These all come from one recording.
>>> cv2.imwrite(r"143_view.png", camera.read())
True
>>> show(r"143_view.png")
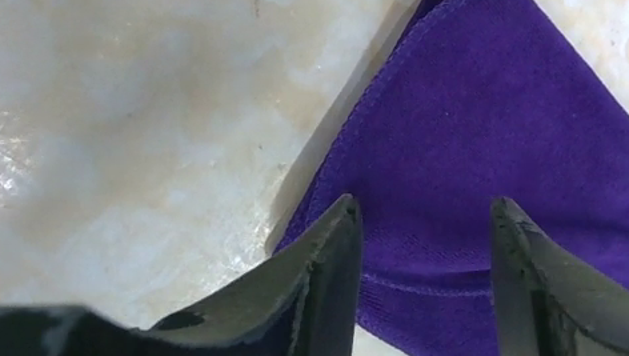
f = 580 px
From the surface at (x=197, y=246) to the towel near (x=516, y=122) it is 14 centimeters.
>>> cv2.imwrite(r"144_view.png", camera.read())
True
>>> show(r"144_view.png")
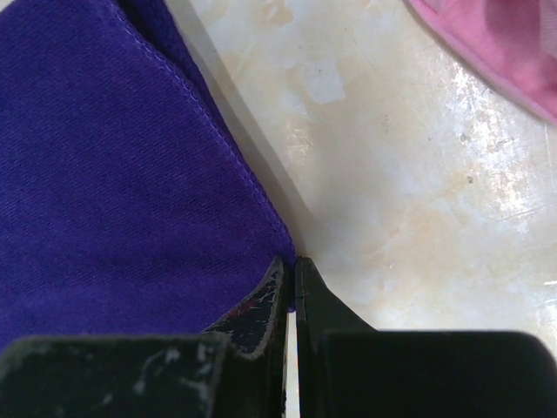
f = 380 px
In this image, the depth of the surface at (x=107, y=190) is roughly 16 centimeters.
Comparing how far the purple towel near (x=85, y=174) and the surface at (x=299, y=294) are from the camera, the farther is the purple towel near (x=85, y=174).
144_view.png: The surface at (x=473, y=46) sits 11 centimeters from the camera.
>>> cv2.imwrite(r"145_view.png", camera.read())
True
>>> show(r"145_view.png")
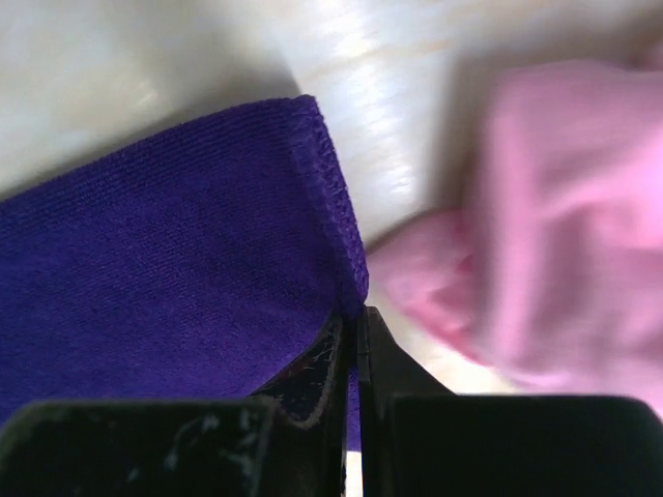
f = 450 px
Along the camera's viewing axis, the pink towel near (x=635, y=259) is 12 centimeters out.
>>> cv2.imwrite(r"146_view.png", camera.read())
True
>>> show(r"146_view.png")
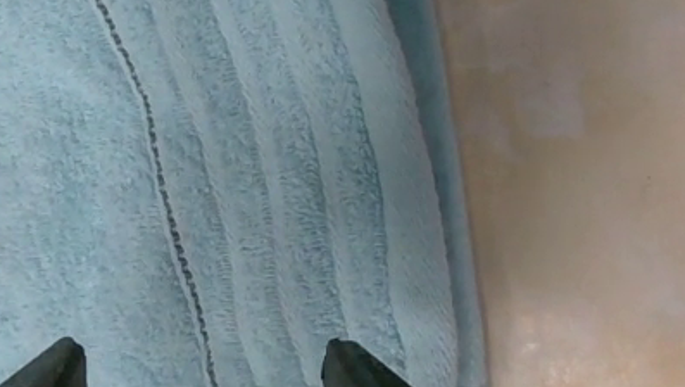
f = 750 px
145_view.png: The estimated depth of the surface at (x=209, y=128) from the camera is 13 centimeters.
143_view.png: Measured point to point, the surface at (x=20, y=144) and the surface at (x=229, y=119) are 6 centimeters apart.
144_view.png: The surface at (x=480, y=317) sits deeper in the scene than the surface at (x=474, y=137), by 2 centimeters.
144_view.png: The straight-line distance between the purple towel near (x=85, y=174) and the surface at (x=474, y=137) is 15 centimeters.
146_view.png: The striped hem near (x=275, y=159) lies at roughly 18 centimeters from the camera.
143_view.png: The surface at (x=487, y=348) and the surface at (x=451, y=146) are 10 centimeters apart.
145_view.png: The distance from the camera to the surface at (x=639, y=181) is 11 centimeters.
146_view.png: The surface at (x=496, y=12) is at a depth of 16 centimeters.
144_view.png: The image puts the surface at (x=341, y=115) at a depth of 13 centimeters.
